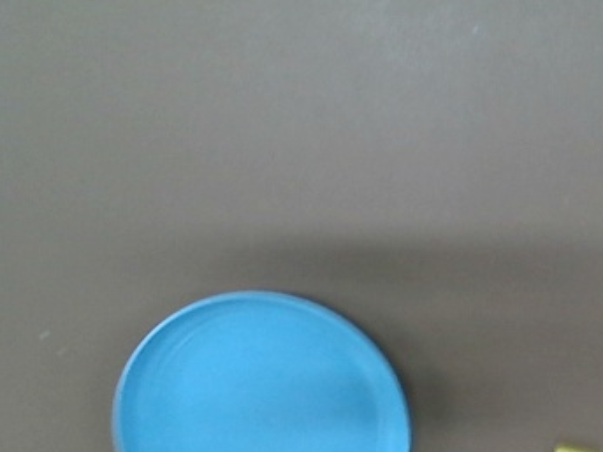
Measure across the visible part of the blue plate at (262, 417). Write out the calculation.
Actual size: about 19.8 cm
Edges: (113, 429), (408, 429)
Size in the image = 408 - 113 = 295 px
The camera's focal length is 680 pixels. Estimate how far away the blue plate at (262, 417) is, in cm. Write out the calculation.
Depth = focal length * actual size / size in the image = 680 * 19.8 / 295 = 45.6 cm
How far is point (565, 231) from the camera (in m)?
0.438
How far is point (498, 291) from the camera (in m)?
0.450
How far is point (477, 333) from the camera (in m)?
0.459
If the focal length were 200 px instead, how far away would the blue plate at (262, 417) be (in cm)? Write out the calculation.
Depth = focal length * actual size / size in the image = 200 * 19.8 / 295 = 13.4 cm
